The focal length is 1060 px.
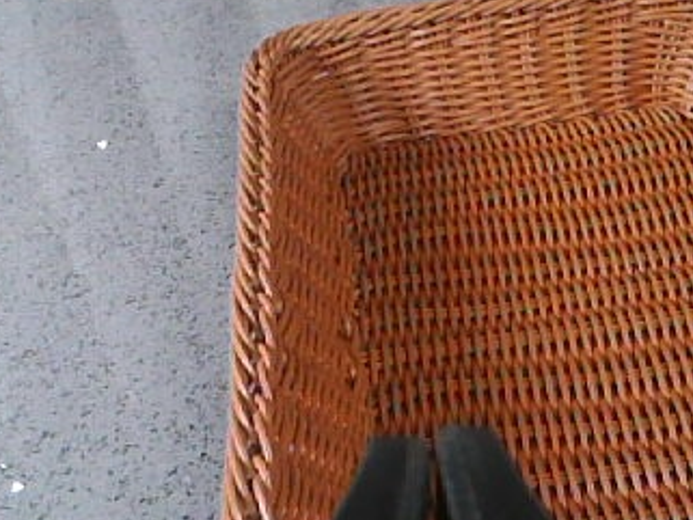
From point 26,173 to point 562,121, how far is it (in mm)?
269

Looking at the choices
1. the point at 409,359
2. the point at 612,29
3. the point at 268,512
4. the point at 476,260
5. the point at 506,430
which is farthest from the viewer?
the point at 612,29

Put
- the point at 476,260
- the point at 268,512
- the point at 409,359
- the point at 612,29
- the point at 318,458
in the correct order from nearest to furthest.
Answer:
the point at 268,512, the point at 318,458, the point at 409,359, the point at 476,260, the point at 612,29

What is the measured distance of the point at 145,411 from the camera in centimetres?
42.4

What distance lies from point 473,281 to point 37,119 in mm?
281

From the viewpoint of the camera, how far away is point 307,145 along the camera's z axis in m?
0.48

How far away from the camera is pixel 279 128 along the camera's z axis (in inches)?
18.08

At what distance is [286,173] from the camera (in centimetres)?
44.0

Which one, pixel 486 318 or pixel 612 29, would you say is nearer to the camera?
pixel 486 318

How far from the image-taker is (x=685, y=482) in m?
0.35

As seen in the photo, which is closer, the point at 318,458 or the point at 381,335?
the point at 318,458

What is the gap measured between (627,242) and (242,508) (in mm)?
210

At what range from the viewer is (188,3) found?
66.4 centimetres

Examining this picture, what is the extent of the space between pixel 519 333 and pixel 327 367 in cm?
7.9

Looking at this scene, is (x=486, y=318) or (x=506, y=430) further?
(x=486, y=318)

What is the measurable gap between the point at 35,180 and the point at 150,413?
0.588ft

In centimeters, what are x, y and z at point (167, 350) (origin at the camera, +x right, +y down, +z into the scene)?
(-7.3, 3.7, 44.6)

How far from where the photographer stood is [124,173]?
0.54 meters

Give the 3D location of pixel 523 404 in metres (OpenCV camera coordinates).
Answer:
(0.064, 0.053, 0.381)

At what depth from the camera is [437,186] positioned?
0.48 meters

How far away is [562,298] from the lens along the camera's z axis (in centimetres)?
41.8

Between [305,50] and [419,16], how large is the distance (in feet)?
0.18

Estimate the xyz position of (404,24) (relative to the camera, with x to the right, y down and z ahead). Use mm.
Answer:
(27, -109, 489)
